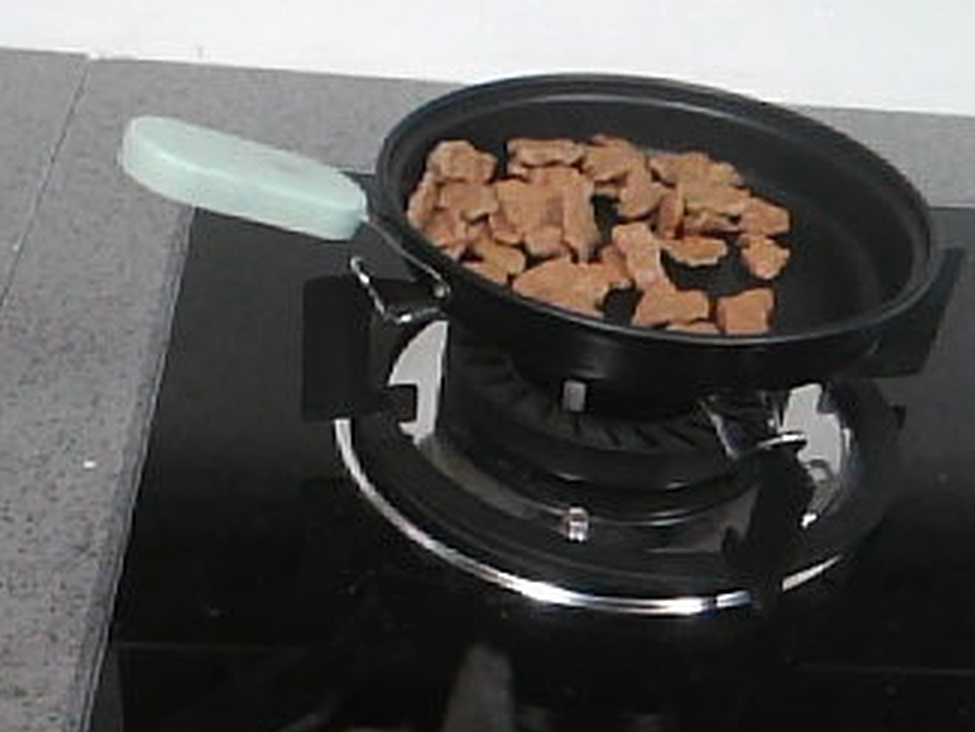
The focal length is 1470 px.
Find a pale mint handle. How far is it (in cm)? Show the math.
Location: (244, 169)
Opposite edges: (122, 146), (365, 212)
Span in the image = sqrt((365 - 122)^2 + (212 - 146)^2) = 252 px
True span ≈ 6.3 cm
Depth = focal length * true span / span in the image = 1470 * 6.3 / 252 = 36.8 cm
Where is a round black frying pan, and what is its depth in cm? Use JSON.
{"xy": [646, 223], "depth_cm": 45.6}
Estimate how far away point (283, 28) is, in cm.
67.2
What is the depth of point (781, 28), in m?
0.682
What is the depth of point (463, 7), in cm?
66.9
